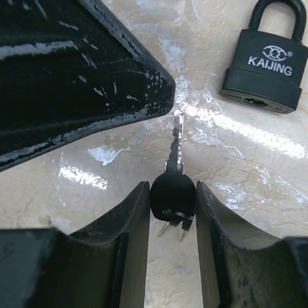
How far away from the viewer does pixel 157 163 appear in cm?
21.1

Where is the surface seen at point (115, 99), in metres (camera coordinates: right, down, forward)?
(-0.011, -0.016, 0.074)

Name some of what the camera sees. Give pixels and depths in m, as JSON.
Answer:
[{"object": "key", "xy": [175, 168], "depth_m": 0.143}, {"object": "padlock", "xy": [266, 64], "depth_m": 0.172}]

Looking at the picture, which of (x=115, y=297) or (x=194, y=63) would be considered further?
(x=194, y=63)

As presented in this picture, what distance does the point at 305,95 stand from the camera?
194 mm

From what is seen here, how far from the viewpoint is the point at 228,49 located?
0.658 ft

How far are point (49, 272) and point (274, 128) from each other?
0.660 ft

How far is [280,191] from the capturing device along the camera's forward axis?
0.199 meters

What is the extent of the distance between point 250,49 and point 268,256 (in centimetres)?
17.4

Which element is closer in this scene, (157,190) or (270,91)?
(157,190)

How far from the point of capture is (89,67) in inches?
2.59

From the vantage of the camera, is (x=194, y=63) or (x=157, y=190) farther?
(x=194, y=63)

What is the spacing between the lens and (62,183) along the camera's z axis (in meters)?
0.221

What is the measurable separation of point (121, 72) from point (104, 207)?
165 mm

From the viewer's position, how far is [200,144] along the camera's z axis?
20.6 centimetres

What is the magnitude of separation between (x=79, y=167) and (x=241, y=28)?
17.6 centimetres

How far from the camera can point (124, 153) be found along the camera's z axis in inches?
8.42

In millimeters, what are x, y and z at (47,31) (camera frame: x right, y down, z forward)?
(-23, -27, 58)
